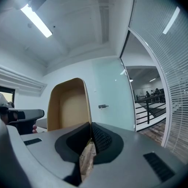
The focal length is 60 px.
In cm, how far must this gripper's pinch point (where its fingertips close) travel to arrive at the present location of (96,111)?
148.6

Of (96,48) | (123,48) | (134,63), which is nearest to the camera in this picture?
(123,48)

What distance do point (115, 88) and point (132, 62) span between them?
4.829 ft

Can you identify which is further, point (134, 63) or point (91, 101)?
point (134, 63)

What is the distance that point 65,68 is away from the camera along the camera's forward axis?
190.0 centimetres

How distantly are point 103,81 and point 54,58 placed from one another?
9.168ft

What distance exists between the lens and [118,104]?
4.693 ft

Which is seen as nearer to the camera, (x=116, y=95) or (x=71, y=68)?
(x=116, y=95)

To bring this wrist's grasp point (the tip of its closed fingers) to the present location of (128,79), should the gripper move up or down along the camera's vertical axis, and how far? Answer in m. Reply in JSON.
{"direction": "up", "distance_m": 0.473}

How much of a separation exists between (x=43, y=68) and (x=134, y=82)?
4.566 m

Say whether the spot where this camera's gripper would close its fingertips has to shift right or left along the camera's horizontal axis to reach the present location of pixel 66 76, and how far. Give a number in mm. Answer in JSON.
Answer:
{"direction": "left", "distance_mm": 984}

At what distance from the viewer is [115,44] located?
63.85 inches

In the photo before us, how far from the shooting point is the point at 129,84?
148.4 centimetres

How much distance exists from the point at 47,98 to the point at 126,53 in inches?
148.61

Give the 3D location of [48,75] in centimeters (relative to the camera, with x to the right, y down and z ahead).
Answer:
(-203.1, -84.9, 199.3)

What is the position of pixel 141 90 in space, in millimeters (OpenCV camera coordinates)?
(2283, -169, 2244)

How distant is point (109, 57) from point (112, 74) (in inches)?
28.64

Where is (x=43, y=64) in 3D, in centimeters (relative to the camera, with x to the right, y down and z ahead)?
(-261.9, -159.4, 205.6)

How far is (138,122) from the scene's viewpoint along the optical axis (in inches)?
63.07

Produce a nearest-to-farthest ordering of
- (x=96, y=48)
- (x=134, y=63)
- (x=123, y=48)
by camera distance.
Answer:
(x=123, y=48) → (x=134, y=63) → (x=96, y=48)

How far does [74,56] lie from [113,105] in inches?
97.28

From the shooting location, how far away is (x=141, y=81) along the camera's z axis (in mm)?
2314

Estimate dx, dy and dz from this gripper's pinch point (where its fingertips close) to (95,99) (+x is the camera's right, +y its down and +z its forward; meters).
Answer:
(0.073, 0.099, 1.476)

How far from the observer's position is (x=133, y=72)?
237.9cm

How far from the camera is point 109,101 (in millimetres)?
1471

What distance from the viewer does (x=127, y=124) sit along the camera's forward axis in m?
1.313

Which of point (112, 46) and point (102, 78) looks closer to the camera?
point (102, 78)
